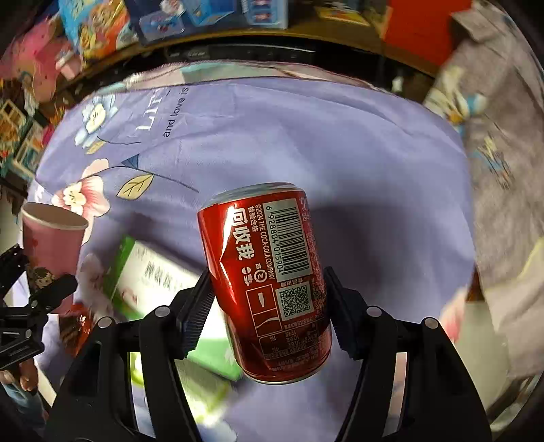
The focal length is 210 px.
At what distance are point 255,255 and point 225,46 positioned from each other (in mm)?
550

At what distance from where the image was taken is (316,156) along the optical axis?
20.9 centimetres

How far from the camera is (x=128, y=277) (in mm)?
160

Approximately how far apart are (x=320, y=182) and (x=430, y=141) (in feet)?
0.49

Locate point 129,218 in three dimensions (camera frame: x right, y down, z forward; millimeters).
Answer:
(-166, -1, 208)

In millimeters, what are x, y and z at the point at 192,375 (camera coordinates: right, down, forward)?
(-66, 133, 133)

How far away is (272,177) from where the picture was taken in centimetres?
21.0

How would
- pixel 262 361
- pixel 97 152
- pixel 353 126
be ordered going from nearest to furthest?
pixel 262 361 → pixel 353 126 → pixel 97 152

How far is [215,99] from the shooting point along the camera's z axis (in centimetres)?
24.0

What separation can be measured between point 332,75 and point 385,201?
0.558 ft

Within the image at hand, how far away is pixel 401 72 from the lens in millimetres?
325

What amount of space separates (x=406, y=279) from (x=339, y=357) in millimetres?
99

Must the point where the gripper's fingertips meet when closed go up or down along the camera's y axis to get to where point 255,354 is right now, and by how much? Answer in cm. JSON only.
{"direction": "down", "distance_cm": 2.3}

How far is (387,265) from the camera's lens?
0.570 feet

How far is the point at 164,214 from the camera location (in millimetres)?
205

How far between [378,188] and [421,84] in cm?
40.2

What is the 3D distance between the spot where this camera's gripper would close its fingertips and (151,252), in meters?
0.12

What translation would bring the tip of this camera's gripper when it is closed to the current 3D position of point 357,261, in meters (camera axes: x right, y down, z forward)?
(0.082, 0.004, 0.052)

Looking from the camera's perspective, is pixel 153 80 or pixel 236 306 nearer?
pixel 236 306

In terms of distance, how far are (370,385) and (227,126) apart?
25.8 centimetres

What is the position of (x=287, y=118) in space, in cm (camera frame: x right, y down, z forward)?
(2.2, -11.6, 22.3)

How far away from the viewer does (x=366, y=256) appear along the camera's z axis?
0.18 metres

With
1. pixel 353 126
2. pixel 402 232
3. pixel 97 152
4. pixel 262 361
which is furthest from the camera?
pixel 97 152

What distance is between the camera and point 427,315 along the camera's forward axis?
14.5 centimetres

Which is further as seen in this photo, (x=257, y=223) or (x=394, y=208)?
(x=394, y=208)

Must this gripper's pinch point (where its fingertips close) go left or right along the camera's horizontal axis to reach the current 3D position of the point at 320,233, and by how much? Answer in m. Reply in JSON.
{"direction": "right", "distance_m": 0.047}

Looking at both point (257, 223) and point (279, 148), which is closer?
point (257, 223)
